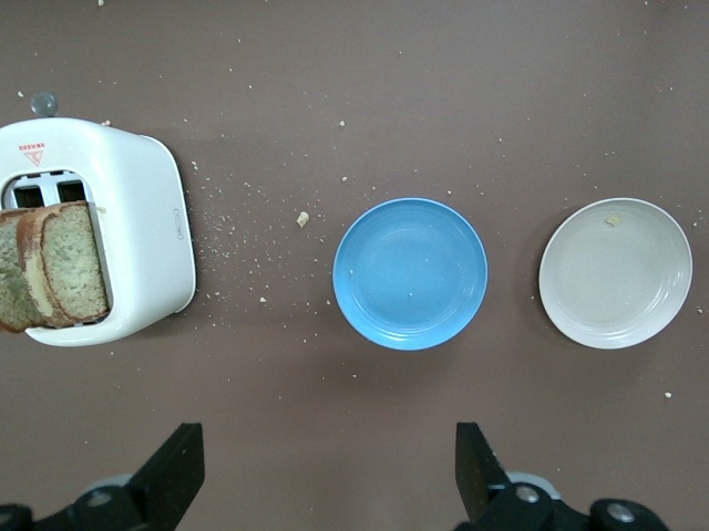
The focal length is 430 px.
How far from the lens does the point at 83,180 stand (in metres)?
0.403

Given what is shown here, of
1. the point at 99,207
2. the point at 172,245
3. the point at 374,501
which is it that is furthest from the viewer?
the point at 374,501

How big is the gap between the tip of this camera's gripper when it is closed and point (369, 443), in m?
0.480

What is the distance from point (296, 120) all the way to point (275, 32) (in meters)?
0.108

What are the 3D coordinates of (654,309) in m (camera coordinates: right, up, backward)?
(0.390, -0.051, -0.561)

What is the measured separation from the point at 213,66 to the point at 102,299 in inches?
12.43

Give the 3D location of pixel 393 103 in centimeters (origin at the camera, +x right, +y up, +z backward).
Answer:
(4.5, 21.1, -54.1)

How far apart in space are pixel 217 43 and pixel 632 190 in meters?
0.560

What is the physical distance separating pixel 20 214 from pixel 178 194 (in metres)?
0.175

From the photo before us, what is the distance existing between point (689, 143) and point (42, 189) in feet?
2.435

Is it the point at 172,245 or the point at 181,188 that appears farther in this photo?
the point at 181,188

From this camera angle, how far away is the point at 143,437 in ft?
1.999

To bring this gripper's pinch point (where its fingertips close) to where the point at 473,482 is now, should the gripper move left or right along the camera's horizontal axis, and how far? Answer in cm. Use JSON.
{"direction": "right", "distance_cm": 4.4}

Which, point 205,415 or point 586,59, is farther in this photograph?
point 205,415

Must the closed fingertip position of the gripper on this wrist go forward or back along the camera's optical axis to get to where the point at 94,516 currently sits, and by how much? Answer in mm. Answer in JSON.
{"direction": "back", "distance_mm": 68}

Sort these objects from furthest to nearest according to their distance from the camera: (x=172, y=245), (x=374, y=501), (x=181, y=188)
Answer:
(x=374, y=501) → (x=181, y=188) → (x=172, y=245)

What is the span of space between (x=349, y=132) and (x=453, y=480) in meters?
0.506

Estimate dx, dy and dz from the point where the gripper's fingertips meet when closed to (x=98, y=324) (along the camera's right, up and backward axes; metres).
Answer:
(-0.247, 0.008, -0.257)

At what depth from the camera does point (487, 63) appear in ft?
1.748

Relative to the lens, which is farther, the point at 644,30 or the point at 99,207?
the point at 644,30

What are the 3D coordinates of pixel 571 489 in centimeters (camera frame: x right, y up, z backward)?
(30.7, -31.7, -61.4)

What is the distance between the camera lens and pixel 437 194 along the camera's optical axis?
0.556 m

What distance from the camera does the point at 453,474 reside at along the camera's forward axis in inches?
24.10

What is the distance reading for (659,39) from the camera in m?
0.527

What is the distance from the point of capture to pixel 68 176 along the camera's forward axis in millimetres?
404

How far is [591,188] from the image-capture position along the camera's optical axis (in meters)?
0.551

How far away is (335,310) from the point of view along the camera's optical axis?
580 millimetres
